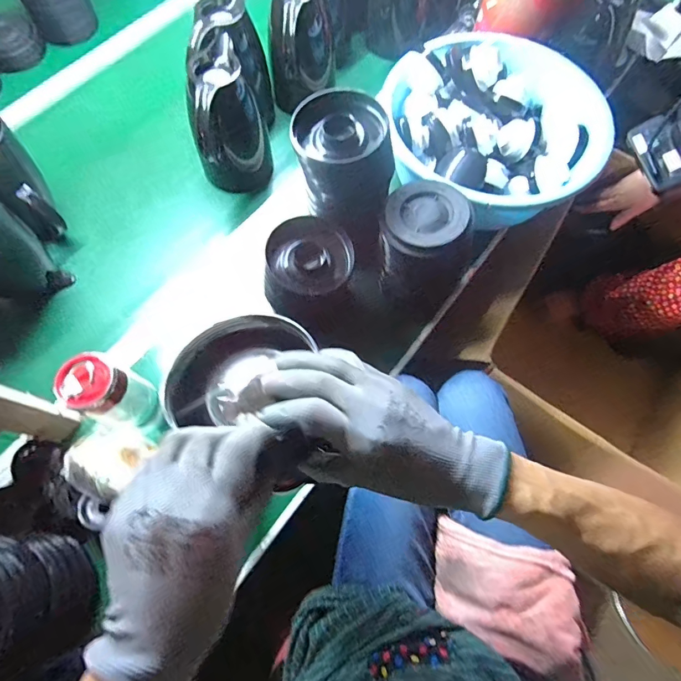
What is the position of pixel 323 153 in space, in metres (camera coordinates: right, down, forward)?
(-0.023, -0.244, 0.544)

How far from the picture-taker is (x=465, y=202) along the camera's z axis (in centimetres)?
55.9

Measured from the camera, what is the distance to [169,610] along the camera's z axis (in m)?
0.223

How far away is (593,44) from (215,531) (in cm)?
95.9

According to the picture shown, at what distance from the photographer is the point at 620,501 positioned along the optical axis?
321 mm

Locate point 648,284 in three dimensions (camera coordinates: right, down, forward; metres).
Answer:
(0.602, -0.109, 0.819)

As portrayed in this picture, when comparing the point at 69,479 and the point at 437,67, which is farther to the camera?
the point at 437,67

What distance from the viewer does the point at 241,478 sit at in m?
0.250

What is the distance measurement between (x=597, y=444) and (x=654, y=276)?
0.408 meters

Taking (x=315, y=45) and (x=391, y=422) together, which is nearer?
(x=391, y=422)

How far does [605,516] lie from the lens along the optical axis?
312mm

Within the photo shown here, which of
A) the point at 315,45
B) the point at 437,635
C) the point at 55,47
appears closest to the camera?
the point at 437,635

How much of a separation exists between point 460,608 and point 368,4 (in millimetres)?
1082

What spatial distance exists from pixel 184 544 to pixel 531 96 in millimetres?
841

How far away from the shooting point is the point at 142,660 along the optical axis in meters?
0.221

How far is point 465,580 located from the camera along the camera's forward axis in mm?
511

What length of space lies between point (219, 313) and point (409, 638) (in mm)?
631

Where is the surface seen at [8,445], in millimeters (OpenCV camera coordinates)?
(-487, 154, 614)

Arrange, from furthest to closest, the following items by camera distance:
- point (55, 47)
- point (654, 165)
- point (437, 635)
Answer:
point (55, 47), point (654, 165), point (437, 635)

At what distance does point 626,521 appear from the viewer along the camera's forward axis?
31.2 centimetres

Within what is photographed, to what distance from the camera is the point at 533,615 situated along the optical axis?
0.443 metres

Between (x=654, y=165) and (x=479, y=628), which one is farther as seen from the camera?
(x=654, y=165)

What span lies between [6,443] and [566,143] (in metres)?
1.001
